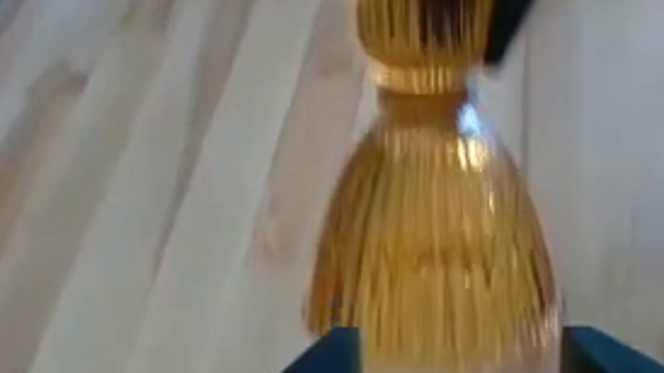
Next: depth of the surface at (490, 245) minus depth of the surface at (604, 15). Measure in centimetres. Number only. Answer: -33.3
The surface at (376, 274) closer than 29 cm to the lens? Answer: yes
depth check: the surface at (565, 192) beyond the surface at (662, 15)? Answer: no
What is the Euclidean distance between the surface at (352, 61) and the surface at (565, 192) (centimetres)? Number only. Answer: 16.6
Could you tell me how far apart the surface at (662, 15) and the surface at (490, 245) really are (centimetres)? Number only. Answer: 39.3
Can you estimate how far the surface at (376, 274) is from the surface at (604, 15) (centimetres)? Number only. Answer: 39.5
